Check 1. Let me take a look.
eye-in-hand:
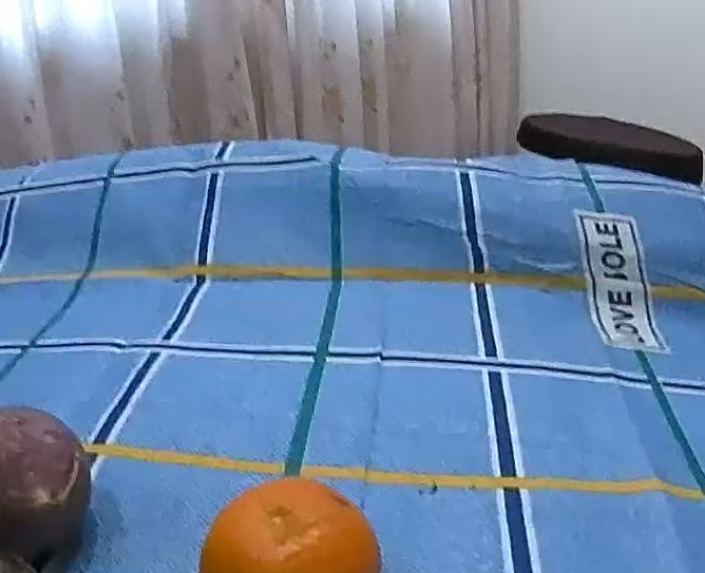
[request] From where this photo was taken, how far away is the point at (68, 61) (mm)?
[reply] 1177
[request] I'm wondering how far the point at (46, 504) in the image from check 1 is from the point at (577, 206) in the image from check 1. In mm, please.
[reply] 312
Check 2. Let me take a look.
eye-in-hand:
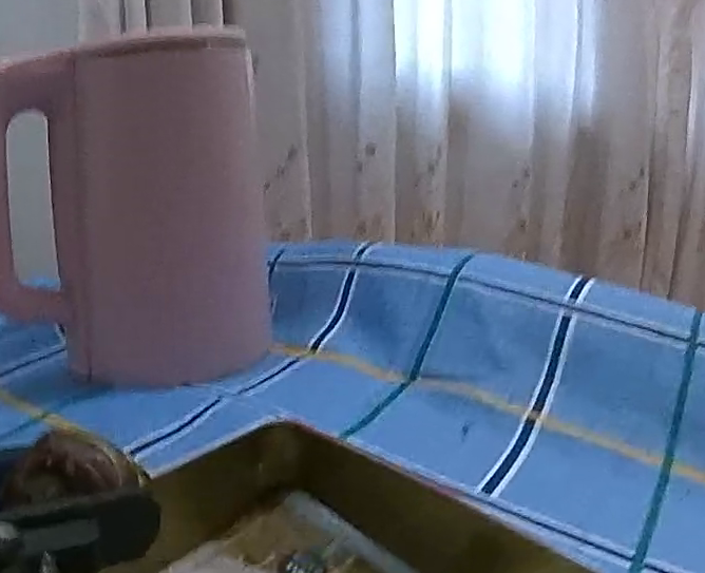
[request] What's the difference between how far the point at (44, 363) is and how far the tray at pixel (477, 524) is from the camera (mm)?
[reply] 210
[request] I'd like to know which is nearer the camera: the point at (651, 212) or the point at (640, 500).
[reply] point at (640, 500)
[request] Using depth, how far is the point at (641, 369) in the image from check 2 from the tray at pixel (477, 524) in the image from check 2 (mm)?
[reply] 187
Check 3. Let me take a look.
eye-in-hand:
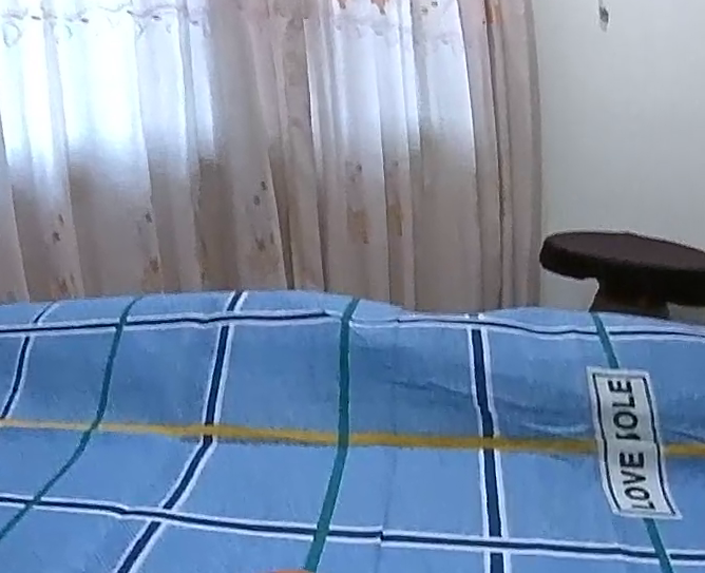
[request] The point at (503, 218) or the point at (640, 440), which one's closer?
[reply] point at (640, 440)
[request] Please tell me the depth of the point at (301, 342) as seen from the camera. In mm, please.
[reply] 381
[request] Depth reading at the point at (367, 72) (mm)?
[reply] 1763
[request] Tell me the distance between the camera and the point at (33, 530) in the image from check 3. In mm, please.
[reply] 269
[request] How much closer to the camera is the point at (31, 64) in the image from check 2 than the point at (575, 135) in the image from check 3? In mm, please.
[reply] 2076
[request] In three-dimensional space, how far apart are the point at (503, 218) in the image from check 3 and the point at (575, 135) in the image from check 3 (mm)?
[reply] 477
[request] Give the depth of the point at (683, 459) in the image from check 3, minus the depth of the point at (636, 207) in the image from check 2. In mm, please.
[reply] -990
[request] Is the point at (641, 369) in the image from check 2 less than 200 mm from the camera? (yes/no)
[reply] No.
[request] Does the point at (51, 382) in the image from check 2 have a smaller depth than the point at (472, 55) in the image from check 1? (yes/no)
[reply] Yes.
